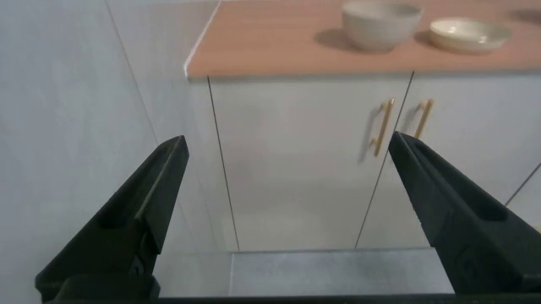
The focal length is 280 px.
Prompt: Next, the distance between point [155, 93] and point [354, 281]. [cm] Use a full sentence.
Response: Taking depth into account, point [155, 93] and point [354, 281] are 92.6 centimetres apart.

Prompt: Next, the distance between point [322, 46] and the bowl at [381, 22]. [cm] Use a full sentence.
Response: Taking depth into account, point [322, 46] and the bowl at [381, 22] are 11.6 centimetres apart.

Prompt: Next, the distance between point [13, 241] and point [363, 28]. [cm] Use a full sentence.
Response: Taking depth into account, point [13, 241] and point [363, 28] are 53.8 centimetres apart.

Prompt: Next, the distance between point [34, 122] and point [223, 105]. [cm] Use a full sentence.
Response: Taking depth into account, point [34, 122] and point [223, 105] are 38.0 centimetres apart.

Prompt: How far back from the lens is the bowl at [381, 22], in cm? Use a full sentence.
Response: The distance from the camera to the bowl at [381, 22] comes out to 46.6 centimetres.

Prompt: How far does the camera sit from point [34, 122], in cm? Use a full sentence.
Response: The range from the camera to point [34, 122] is 18.3 centimetres.

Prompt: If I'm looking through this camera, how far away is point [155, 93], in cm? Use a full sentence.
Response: The distance between the lens and point [155, 93] is 36.6 centimetres.

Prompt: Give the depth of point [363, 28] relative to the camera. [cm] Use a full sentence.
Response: The depth of point [363, 28] is 49.1 centimetres.

